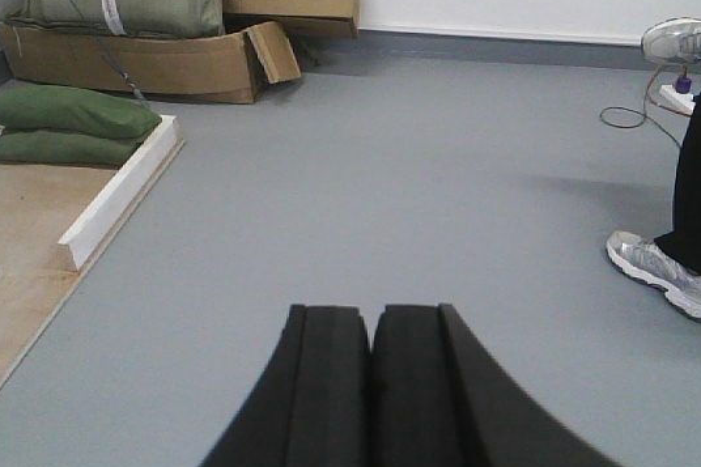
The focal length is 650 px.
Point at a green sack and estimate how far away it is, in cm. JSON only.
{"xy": [67, 109], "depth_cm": 184.6}
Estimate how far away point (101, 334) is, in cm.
136.4
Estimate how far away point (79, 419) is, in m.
1.183
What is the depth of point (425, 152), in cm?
206.8
